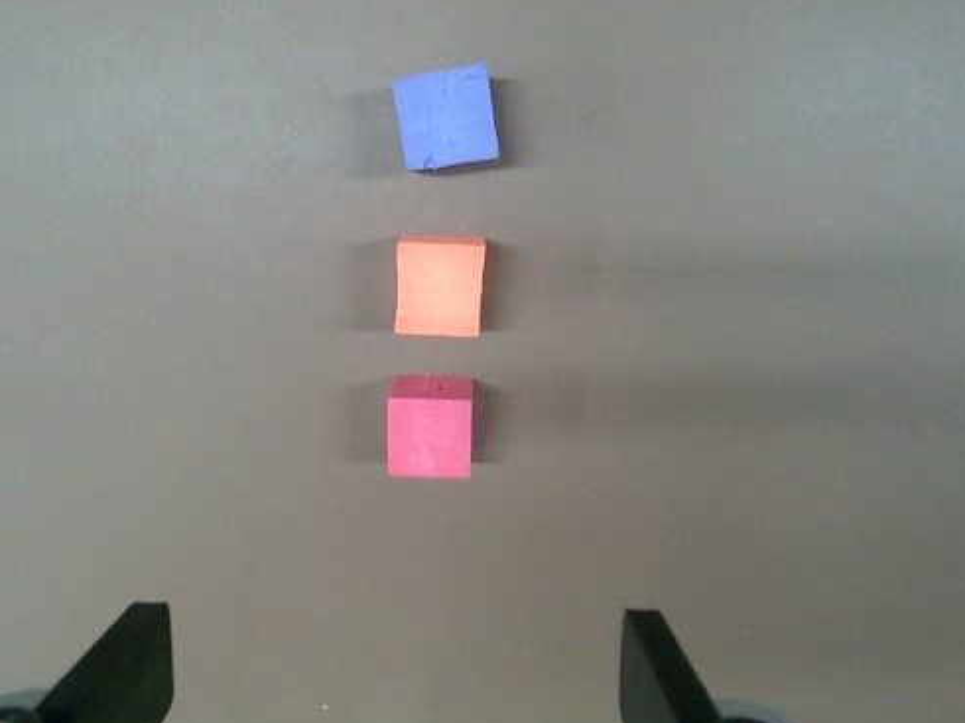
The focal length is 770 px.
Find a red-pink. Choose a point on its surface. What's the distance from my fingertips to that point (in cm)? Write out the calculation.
Where the fingertips would meet: pixel (397, 653), depth ≈ 16.4 cm
Red-pink: pixel (430, 428), depth ≈ 54.5 cm
Forward = object depth - fingertip depth = 54.5 - 16.4 = 38.1 cm
Right of the fingertips ≈ 0.0 cm
Down from the fingertips ≈ -1.7 cm
Straight-line distance = √(forward² + right² + down²) = √(38.1² + 0.0² + (-1.7)²) = 38.1 cm
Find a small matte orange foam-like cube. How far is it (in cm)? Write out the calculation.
Location: (440, 286)
Edge pixels: (439, 335), (442, 236)
Apparent size = √((442 - 439)² + (335 - 236)²) = 99 px
Actual size ≈ 6.7 cm
Distance from the camera = focal length × actual size / apparent size = 770 × 6.7 / 99 = 52.1 cm
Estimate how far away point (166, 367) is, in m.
0.602
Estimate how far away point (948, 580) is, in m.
0.622
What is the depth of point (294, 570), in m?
0.641
